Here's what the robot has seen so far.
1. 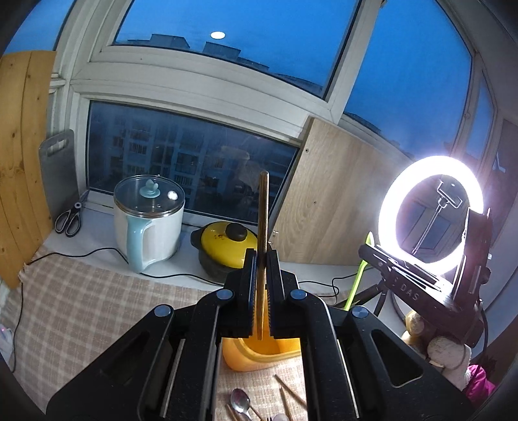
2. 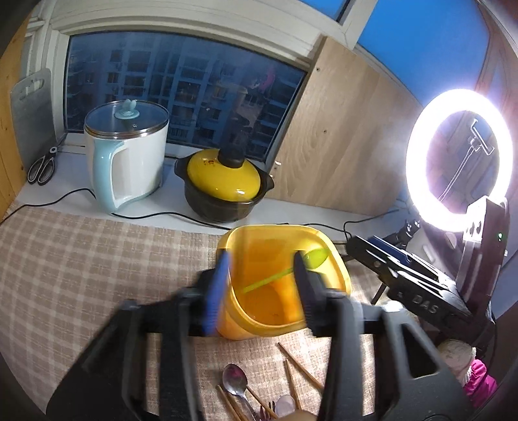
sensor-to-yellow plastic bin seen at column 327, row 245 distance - 9 inches
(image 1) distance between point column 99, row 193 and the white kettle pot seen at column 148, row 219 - 13 inches
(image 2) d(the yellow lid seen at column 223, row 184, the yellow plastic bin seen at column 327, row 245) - 8 inches
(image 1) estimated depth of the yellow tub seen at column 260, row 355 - 8 inches
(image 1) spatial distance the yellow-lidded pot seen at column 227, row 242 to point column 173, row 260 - 6 inches
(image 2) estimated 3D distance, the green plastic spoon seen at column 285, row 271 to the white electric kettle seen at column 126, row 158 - 11 inches
